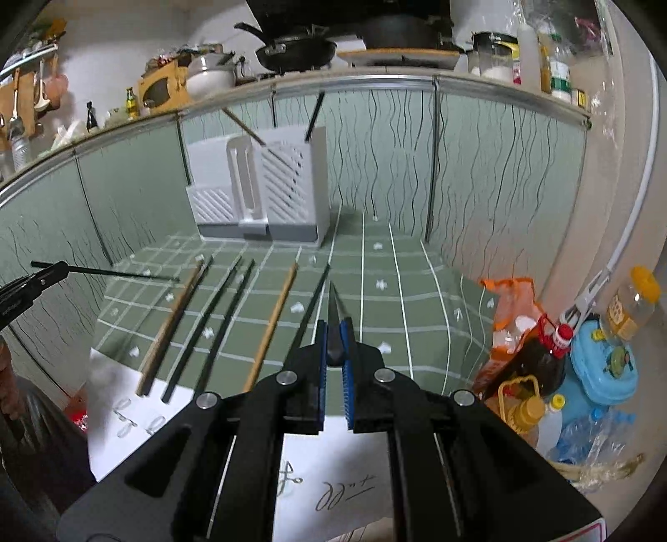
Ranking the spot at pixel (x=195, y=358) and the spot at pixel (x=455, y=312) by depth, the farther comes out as the spot at pixel (x=455, y=312).
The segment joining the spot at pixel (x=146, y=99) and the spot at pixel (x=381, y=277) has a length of 1.500 m.
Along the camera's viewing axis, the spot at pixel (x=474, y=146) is 0.500 m out.
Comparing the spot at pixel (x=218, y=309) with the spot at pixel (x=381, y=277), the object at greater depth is the spot at pixel (x=381, y=277).
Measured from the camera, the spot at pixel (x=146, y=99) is 0.882 m away.
